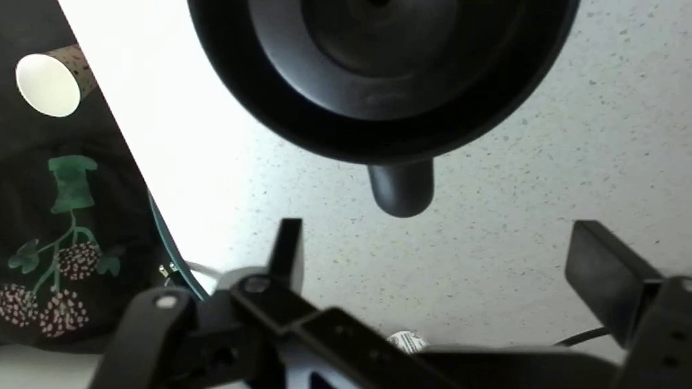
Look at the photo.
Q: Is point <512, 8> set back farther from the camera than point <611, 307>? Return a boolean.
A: True
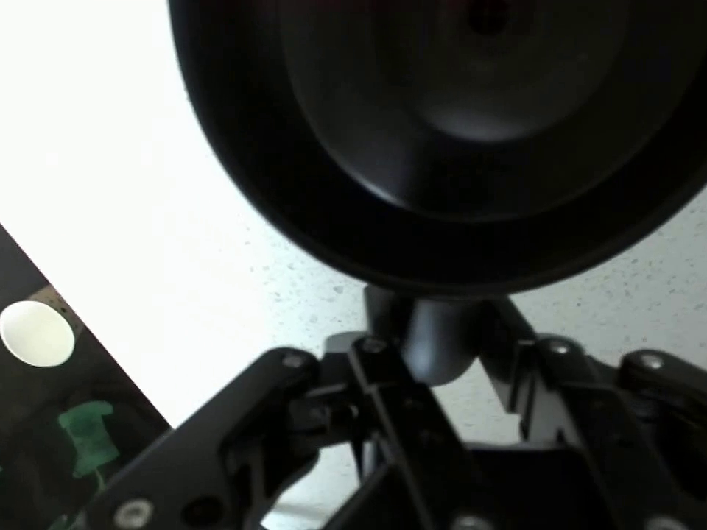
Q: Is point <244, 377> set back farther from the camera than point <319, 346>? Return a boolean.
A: False
